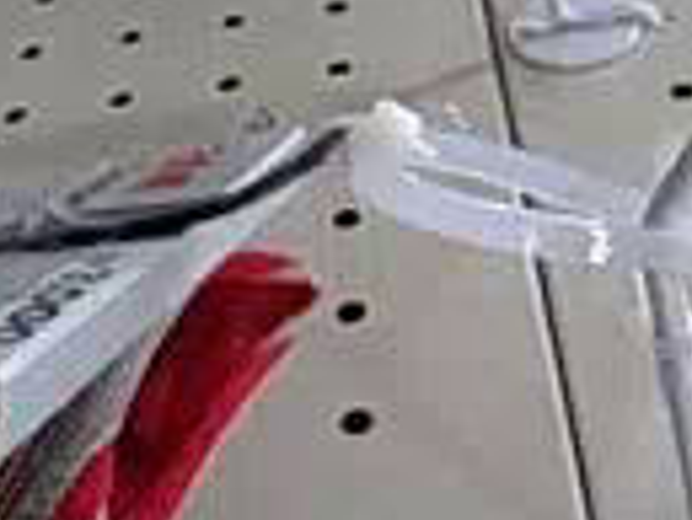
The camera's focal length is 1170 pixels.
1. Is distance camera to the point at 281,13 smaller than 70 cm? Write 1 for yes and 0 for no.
1
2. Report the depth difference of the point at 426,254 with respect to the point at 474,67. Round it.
-5 cm
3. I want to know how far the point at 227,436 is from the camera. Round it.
22 cm
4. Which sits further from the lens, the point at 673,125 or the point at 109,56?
The point at 109,56
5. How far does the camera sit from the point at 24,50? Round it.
33 cm
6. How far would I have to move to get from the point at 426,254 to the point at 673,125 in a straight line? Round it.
7 cm
